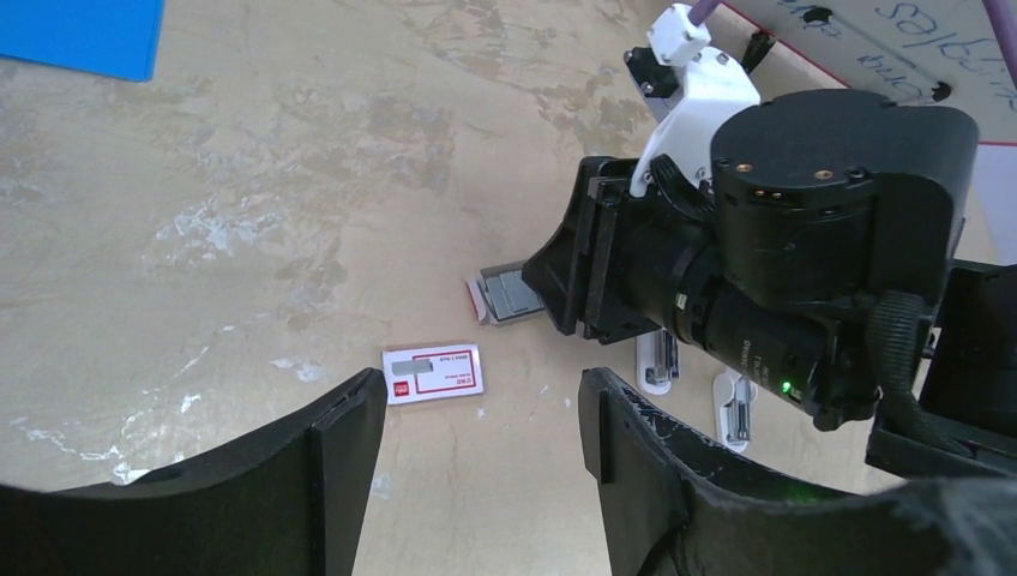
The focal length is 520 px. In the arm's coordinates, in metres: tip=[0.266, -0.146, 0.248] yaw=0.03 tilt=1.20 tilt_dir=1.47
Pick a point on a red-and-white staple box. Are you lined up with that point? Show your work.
Red-and-white staple box: at (433, 373)
Where the gripper would land if it went straight down: (397, 438)
Error right in the image ≈ 0.019 m
Error up in the image ≈ 0.043 m
Image right, in the arm's axes = (cos(yaw), sin(yaw)) = (cos(0.03), sin(0.03)) = (1.000, 0.030)
Image up, in the arm's axes = (-sin(yaw), cos(yaw)) = (-0.030, 1.000)
Move = error right × image right + error up × image up = 0.019 × (1.000, 0.030) + 0.043 × (-0.030, 1.000) = (0.018, 0.044) m
New position = tip + move = (0.266, -0.146) + (0.018, 0.044) = (0.284, -0.102) m
Length of the move = √(0.018² + 0.044²) = 0.048 m
Lined up (within 0.02 m)? 0.048 ≥ 0.02, so no
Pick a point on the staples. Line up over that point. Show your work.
Staples: at (513, 295)
Where the gripper would land if it went straight down: (397, 438)
Error right in the image ≈ 0.080 m
Error up in the image ≈ 0.110 m
Image right, in the arm's axes = (cos(yaw), sin(yaw)) = (cos(0.03), sin(0.03)) = (1.000, 0.030)
Image up, in the arm's axes = (-sin(yaw), cos(yaw)) = (-0.030, 1.000)
Move = error right × image right + error up × image up = 0.080 × (1.000, 0.030) + 0.110 × (-0.030, 1.000) = (0.077, 0.112) m
New position = tip + move = (0.266, -0.146) + (0.077, 0.112) = (0.343, -0.034) m
Length of the move = √(0.077² + 0.112²) = 0.136 m
Lined up before moving (within 0.02 m)? 0.136 ≥ 0.02, so no
